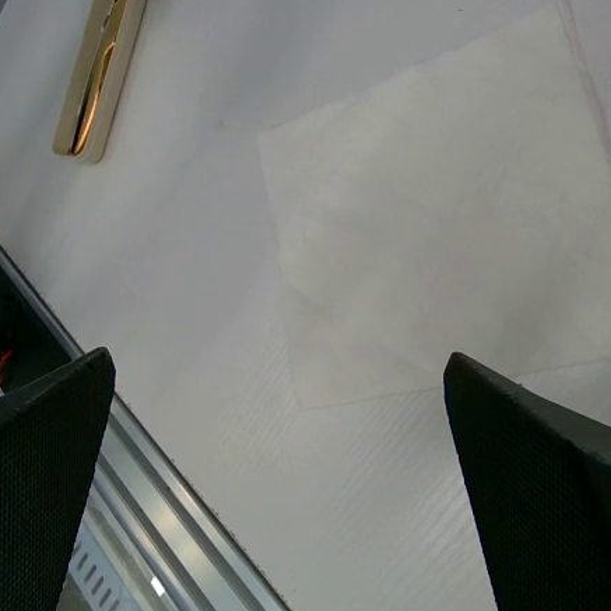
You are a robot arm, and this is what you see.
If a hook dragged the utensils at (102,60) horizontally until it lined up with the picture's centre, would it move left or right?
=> right
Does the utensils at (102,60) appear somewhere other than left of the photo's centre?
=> no
